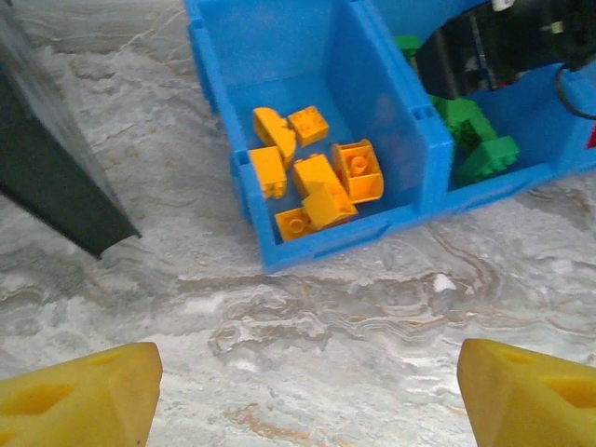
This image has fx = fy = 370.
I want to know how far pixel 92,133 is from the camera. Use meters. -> Around 0.381 meters.
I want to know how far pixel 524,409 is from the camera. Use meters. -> Around 0.066 meters.
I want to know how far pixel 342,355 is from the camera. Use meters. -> Around 0.322 meters.
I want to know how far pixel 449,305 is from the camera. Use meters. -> Around 0.348 meters.
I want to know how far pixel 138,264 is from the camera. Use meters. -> Around 0.335 meters.
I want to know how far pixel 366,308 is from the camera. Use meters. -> Around 0.340 meters.
